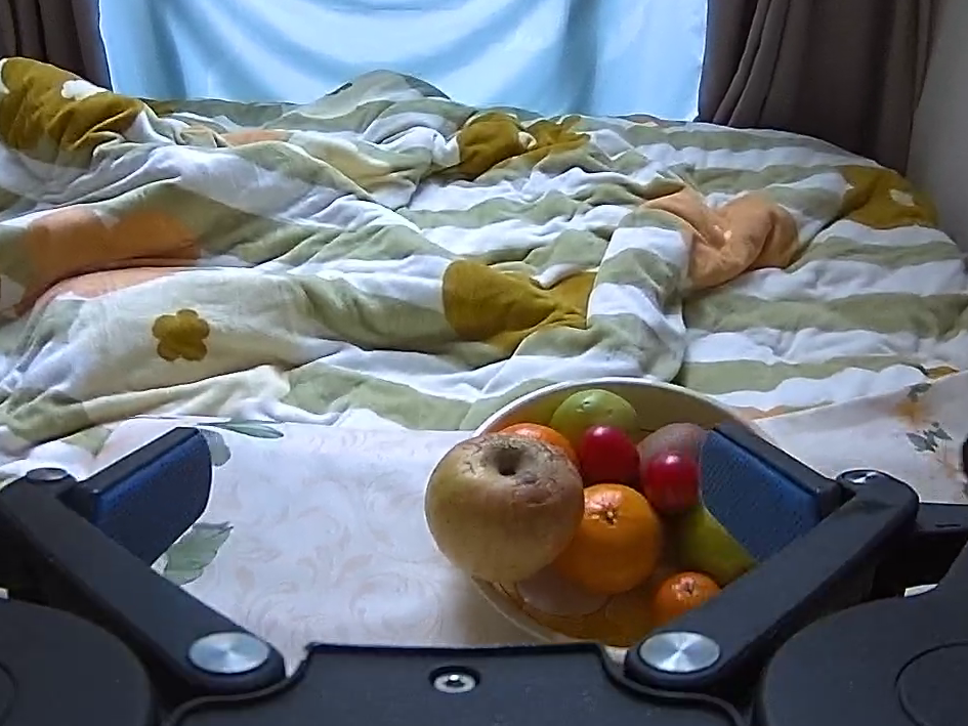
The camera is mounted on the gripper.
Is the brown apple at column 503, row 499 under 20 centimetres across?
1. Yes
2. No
1. Yes

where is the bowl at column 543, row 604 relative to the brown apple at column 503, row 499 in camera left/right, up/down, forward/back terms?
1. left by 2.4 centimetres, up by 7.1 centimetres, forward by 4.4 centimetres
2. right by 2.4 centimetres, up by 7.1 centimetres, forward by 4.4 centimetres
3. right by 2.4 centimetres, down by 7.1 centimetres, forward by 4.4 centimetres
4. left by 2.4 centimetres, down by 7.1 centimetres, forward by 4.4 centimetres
3. right by 2.4 centimetres, down by 7.1 centimetres, forward by 4.4 centimetres

